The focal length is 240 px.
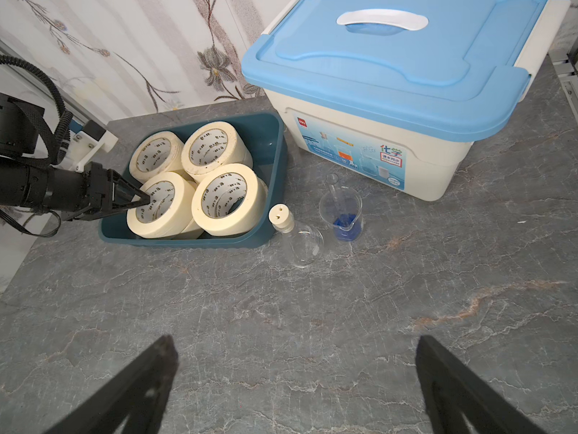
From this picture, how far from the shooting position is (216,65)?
0.563 meters

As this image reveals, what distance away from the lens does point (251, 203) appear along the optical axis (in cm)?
37.5

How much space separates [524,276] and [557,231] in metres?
0.072

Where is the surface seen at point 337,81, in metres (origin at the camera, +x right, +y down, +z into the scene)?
(0.055, -0.142, 0.268)

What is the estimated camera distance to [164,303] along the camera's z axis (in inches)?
17.20

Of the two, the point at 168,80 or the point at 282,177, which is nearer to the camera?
the point at 282,177

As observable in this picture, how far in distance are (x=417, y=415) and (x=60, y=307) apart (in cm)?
66.1

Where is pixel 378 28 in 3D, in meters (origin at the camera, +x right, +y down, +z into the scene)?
(0.106, -0.209, 0.283)

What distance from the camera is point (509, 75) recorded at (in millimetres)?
202

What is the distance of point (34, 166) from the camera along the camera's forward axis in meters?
0.316

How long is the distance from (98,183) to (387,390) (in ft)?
1.520

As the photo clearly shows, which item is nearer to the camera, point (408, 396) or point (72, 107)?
point (408, 396)

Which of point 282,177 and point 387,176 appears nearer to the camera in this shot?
point 387,176

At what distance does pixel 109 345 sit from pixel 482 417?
0.545 m

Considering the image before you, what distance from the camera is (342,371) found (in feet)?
1.018

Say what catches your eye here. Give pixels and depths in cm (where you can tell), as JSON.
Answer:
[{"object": "beaker", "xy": [344, 221]}, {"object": "tub", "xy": [391, 94], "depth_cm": 23.5}, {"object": "art tape", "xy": [237, 223], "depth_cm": 36.9}, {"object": "bench", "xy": [316, 319], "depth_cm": 34.5}, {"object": "storage box", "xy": [185, 242], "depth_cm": 39.6}, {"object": "flask", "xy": [301, 240]}]

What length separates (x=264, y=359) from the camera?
1.135ft

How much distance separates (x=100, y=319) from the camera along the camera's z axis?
0.470 m
